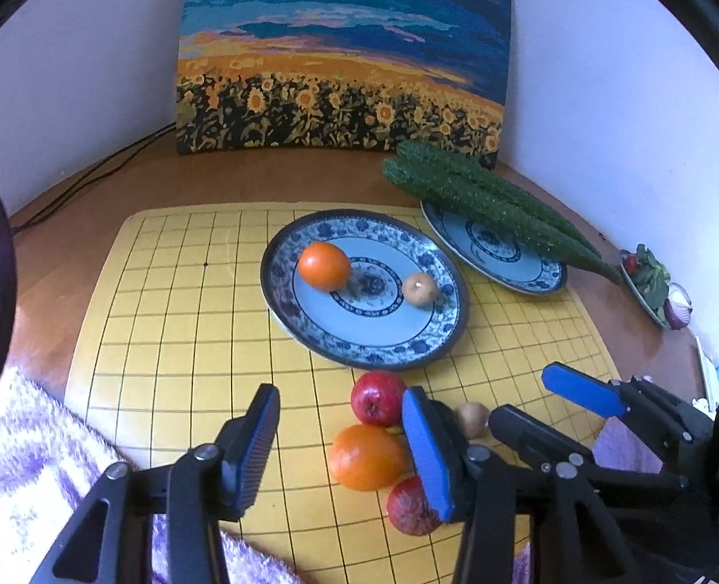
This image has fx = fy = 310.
range to point (226, 181) (centimeters) = 29.5
point (519, 316) z-depth (centimeters) = 24.7
estimated depth of point (396, 573) (centimeters) = 10.8
point (285, 66) depth estimate (centimeters) = 30.8
point (124, 314) depth value (centimeters) = 16.8
